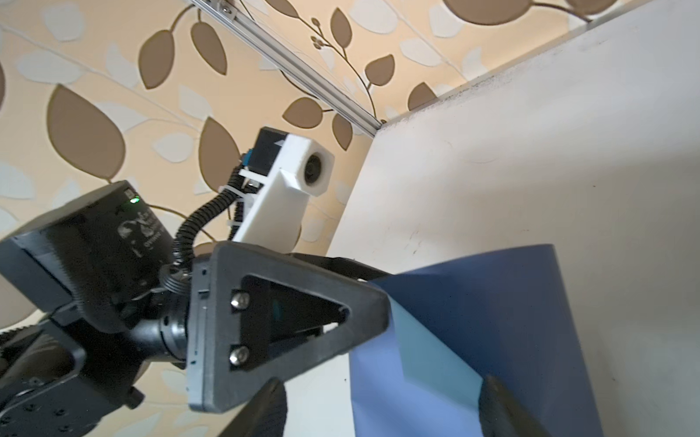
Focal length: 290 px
Of the pair the spot at pixel [54, 1] and the spot at pixel [652, 335], the one farther out is the spot at pixel [54, 1].
In the comparison between the spot at pixel [596, 214] and the spot at pixel [40, 53], the closer to the camera is the spot at pixel [596, 214].
Relative to the camera, the spot at pixel [271, 429] sits at a depth of 76 mm.
Measured from the camera, the closer of the spot at pixel [650, 391] and the spot at pixel [47, 135] is the spot at pixel [650, 391].
